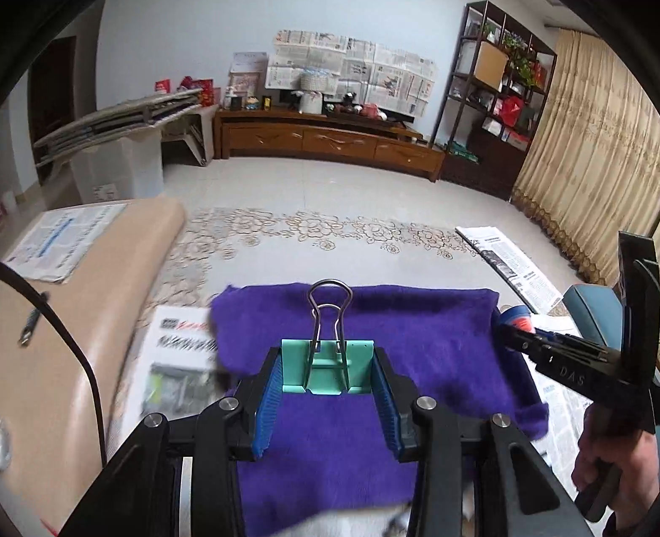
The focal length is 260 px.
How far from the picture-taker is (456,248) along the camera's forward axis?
461 millimetres

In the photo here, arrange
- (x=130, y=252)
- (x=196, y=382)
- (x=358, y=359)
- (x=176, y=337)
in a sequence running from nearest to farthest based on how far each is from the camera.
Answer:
1. (x=358, y=359)
2. (x=196, y=382)
3. (x=176, y=337)
4. (x=130, y=252)

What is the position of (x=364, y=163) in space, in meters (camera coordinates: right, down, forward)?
(0.268, -0.830, 1.916)

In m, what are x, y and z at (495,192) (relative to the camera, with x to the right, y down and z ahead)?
(1.709, -0.819, 2.223)

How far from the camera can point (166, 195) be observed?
1.263 m

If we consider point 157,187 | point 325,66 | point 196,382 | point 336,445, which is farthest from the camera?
point 325,66

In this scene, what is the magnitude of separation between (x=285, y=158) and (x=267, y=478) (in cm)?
197.1

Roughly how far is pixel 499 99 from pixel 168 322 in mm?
2669

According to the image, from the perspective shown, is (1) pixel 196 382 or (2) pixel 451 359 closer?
(1) pixel 196 382

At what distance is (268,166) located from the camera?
1.678 m

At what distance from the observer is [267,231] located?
399 mm

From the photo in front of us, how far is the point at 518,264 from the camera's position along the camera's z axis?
47.4 centimetres

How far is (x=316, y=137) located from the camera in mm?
1725

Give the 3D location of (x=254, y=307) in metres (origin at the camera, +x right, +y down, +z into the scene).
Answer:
(-0.074, 0.038, 0.245)

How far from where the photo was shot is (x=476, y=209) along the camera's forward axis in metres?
1.829

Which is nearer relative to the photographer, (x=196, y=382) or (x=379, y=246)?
(x=196, y=382)

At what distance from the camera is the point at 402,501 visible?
0.473 feet

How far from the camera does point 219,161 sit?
169.4cm

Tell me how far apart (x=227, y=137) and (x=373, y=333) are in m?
1.870

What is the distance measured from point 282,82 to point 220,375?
196.5 centimetres

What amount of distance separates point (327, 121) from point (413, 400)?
196.0 cm

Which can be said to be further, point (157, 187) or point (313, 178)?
point (313, 178)

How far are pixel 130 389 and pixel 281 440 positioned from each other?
15.8 centimetres
